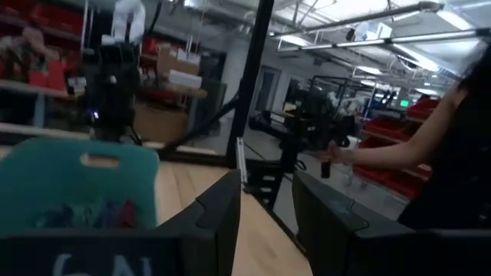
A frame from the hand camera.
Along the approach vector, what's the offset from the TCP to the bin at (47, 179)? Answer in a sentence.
The bin at (47, 179) is 22.9 cm ahead.

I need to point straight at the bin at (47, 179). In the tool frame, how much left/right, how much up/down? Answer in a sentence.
Move the gripper 31.1 cm to the left and 12.6 cm down.

